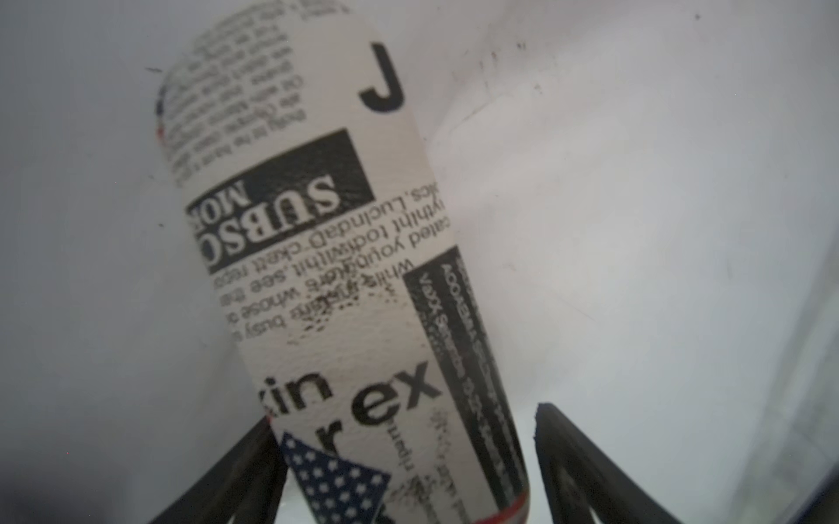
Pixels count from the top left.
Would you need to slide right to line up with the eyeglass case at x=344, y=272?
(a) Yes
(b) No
b

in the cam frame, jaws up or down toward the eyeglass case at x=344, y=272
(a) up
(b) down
a

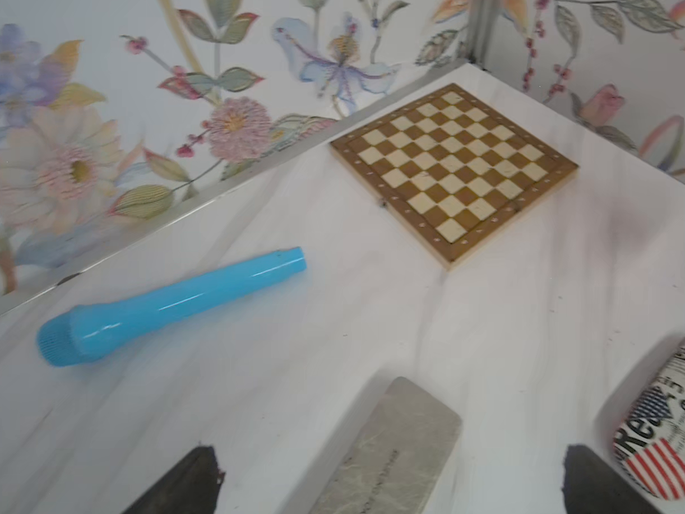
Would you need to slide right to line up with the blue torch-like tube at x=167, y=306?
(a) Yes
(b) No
b

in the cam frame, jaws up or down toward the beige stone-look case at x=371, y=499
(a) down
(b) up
a

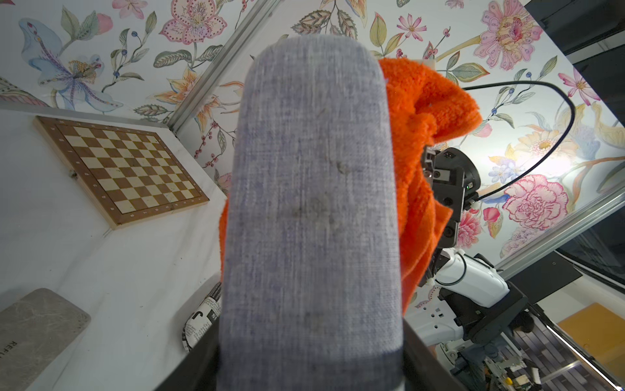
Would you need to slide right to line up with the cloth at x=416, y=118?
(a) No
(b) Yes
b

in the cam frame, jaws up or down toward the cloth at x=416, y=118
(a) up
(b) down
a

